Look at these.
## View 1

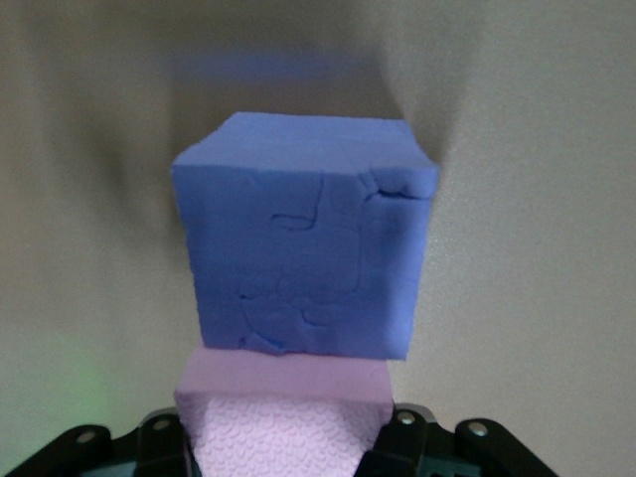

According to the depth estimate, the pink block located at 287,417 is 10.3 centimetres from the camera.
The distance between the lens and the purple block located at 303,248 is 9.2 centimetres.
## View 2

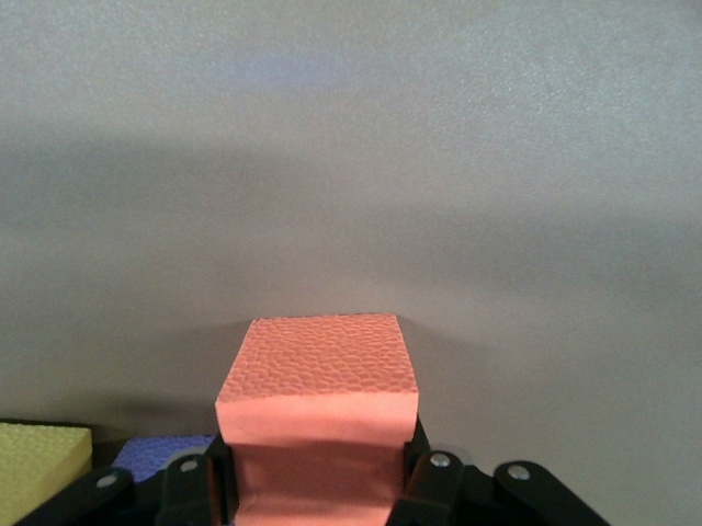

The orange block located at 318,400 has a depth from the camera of 12.2 centimetres.
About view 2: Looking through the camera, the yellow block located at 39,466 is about 16.9 centimetres away.
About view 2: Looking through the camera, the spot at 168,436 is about 19.2 centimetres away.
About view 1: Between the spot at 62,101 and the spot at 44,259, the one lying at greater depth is the spot at 44,259.
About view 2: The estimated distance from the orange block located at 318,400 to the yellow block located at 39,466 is 13.2 centimetres.
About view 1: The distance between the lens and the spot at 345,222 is 8.8 centimetres.
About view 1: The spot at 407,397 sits 20.4 centimetres from the camera.
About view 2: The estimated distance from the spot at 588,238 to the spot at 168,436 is 20.1 centimetres.
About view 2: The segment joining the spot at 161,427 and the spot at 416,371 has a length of 11.9 centimetres.
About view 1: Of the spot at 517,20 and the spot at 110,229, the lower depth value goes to the spot at 517,20.
